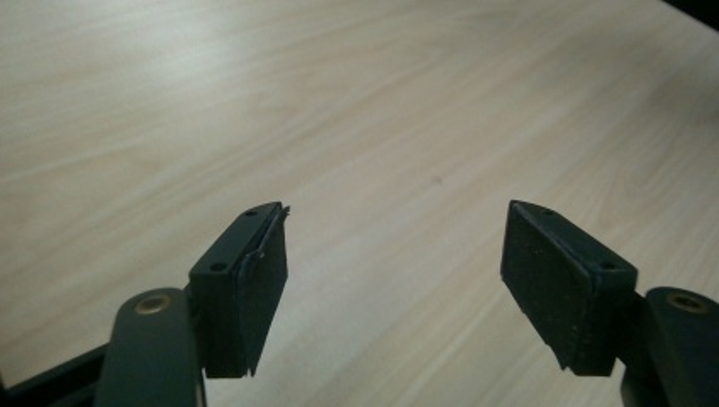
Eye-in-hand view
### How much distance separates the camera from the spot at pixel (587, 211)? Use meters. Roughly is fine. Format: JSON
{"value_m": 0.22}

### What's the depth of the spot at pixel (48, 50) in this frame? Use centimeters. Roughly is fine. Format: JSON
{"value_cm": 22}

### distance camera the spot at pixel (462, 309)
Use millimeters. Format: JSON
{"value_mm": 173}

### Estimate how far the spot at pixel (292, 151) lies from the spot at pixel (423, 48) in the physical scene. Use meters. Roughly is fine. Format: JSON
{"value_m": 0.14}

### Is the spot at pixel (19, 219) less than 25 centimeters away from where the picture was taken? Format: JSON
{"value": true}

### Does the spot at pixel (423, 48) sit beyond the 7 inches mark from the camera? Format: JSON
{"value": true}

